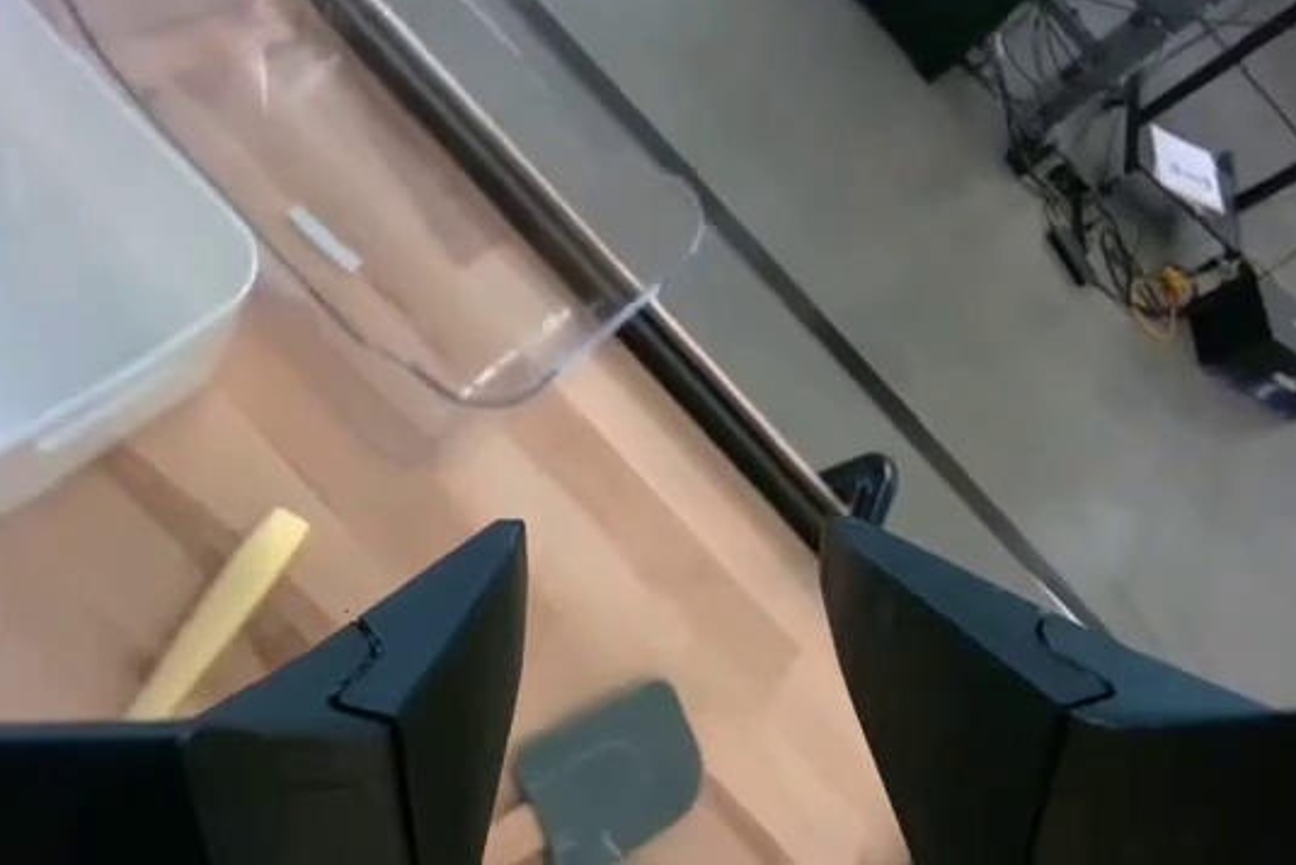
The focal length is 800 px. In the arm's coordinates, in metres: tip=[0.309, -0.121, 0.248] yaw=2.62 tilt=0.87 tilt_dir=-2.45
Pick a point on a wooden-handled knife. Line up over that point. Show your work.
Wooden-handled knife: pixel (221, 609)
Going straight down, the gripper lands at: (395, 715)
Offset right in the image ≈ -0.073 m
Offset up in the image ≈ 0.034 m
Image right, in the arm's axes = (cos(yaw), sin(yaw)) = (cos(2.62), sin(2.62)) = (-0.867, 0.498)
Image up, in the arm's axes = (-sin(yaw), cos(yaw)) = (-0.498, -0.867)
Move = offset right × image right + offset up × image up = -0.073 × (-0.867, 0.498) + 0.034 × (-0.498, -0.867) = (0.046, -0.066) m
New position = tip + move = (0.309, -0.121) + (0.046, -0.066) = (0.355, -0.187) m
Distance to move = √(0.046² + (-0.066)²) = 0.080 m
Lined up already (within 0.02 m)? 0.080 ≥ 0.02, so no
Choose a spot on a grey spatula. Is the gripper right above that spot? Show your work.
Grey spatula: pixel (609, 769)
Going straight down, the gripper lands at: (395, 715)
Offset right in the image ≈ 0.097 m
Offset up in the image ≈ -0.019 m
Image right, in the arm's axes = (cos(yaw), sin(yaw)) = (cos(2.62), sin(2.62)) = (-0.867, 0.498)
Image up, in the arm's axes = (-sin(yaw), cos(yaw)) = (-0.498, -0.867)
Move = offset right × image right + offset up × image up = 0.097 × (-0.867, 0.498) + (-0.019) × (-0.498, -0.867) = (-0.075, 0.065) m
New position = tip + move = (0.309, -0.121) + (-0.075, 0.065) = (0.234, -0.056) m
Distance to move = √((-0.075)² + 0.065²) = 0.099 m
Lined up (within 0.02 m)? 0.099 ≥ 0.02, so no
